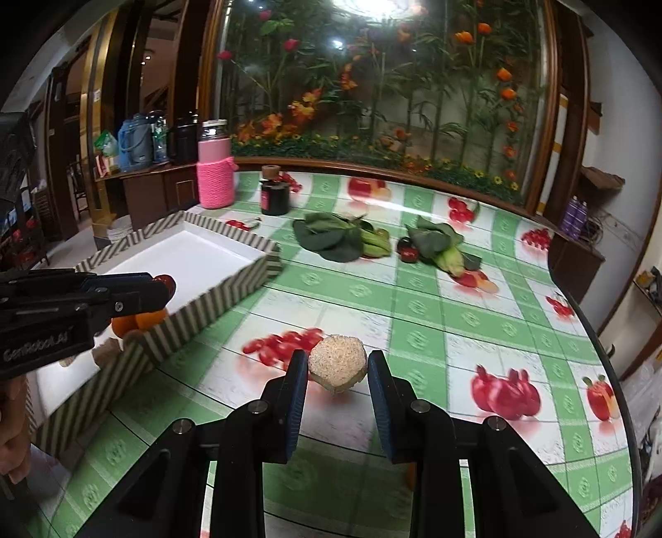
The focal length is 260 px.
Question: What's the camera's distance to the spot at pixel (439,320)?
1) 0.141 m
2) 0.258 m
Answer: 2

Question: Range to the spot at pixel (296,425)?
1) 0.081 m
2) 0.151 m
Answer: 1

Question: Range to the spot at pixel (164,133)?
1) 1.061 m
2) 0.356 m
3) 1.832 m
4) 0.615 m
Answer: 1

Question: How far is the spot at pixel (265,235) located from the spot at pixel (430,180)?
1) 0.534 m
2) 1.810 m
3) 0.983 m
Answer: 3

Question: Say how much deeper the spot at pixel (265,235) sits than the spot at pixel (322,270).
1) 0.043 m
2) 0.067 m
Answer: 2

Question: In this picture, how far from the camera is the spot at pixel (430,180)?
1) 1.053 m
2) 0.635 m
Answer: 1

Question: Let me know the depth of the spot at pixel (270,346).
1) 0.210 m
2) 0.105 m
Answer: 1

